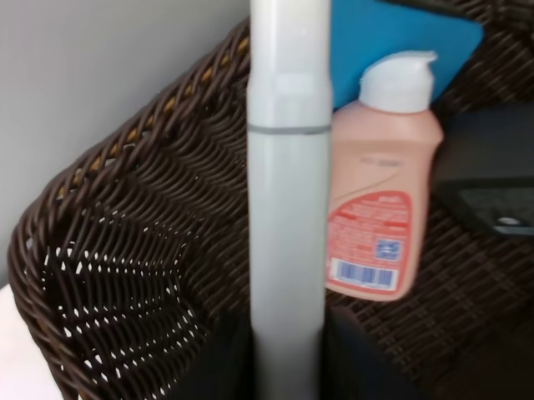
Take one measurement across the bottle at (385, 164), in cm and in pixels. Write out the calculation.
True size: about 11.1 cm
Edges: (380, 300), (390, 55)
Apparent size = sqrt((390 - 380)^2 + (300 - 55)^2) = 245 px
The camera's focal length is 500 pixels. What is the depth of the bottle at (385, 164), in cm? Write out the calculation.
Depth = focal length * true size / apparent size = 500 * 11.1 / 245 = 22.7 cm
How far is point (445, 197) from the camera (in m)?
0.220
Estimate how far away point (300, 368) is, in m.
0.115
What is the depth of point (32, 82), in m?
0.244
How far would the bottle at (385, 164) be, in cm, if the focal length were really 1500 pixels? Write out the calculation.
Depth = focal length * true size / apparent size = 1500 * 11.1 / 245 = 68.0 cm
